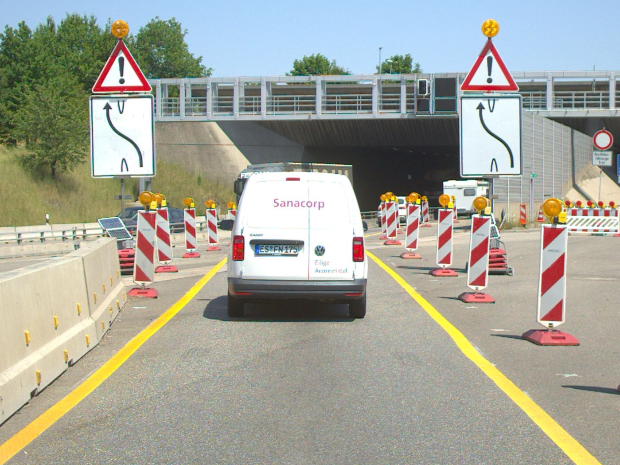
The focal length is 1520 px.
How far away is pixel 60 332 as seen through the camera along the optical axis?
12804 mm

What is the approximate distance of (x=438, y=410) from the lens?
36.9 ft

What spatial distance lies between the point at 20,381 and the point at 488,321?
9.62 metres

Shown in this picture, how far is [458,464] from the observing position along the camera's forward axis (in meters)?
8.91

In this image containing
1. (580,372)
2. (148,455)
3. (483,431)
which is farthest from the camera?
(580,372)

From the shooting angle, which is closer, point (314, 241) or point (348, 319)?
point (314, 241)

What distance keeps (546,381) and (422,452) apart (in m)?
3.92

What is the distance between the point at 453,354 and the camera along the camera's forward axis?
16.0 meters

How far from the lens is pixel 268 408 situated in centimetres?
1122

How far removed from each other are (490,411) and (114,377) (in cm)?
352

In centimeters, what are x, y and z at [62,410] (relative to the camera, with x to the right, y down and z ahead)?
(-176, 126, 1088)

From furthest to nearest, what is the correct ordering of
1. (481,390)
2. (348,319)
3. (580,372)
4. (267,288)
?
1. (348,319)
2. (267,288)
3. (580,372)
4. (481,390)

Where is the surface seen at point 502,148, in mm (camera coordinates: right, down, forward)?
(3797, -1653, 29885)

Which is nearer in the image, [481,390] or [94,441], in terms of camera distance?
[94,441]

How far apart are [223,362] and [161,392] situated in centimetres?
214

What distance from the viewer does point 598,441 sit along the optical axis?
9.71 metres

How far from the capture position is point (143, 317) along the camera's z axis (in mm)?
18880

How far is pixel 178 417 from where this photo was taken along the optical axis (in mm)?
10588

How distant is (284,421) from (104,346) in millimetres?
4713

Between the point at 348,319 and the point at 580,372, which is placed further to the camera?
the point at 348,319

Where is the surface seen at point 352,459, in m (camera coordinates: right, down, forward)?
(0.25, 1.34, 9.05)

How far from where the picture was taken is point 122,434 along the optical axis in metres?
9.97

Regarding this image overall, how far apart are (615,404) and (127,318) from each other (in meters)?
8.42
